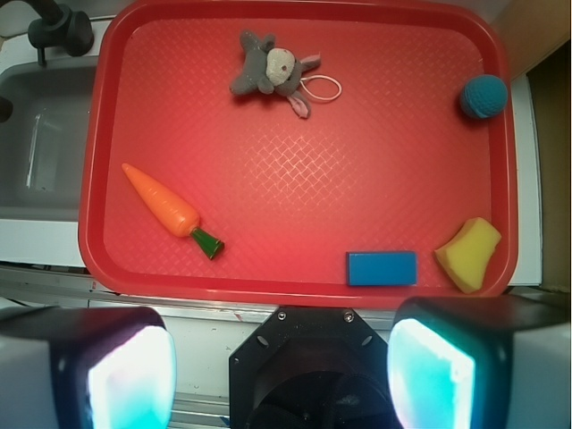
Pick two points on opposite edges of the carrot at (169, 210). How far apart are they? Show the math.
Actual size: about 2.9 cm
Edge pixels: (160, 222), (180, 198)
Size in pixels = sqrt((180 - 160)^2 + (222 - 198)^2) = 31 px
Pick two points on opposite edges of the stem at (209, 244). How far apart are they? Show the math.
Actual size: about 3.1 cm
Edge pixels: (194, 229), (218, 253)
Size in pixels = sqrt((218 - 194)^2 + (253 - 229)^2) = 34 px
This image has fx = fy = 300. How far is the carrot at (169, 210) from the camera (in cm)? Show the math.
Distance from the camera = focal length * actual size / size in pixels = 300 * 2.9 / 31 = 28.1 cm
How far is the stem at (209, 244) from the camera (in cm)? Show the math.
Distance from the camera = focal length * actual size / size in pixels = 300 * 3.1 / 34 = 27.4 cm
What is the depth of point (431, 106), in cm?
28.9
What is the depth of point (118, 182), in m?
0.295
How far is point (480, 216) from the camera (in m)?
0.278
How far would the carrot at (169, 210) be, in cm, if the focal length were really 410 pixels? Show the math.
Distance from the camera = focal length * actual size / size in pixels = 410 * 2.9 / 31 = 38.4 cm
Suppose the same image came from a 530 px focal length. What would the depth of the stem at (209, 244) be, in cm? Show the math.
Distance from the camera = focal length * actual size / size in pixels = 530 * 3.1 / 34 = 48.3 cm
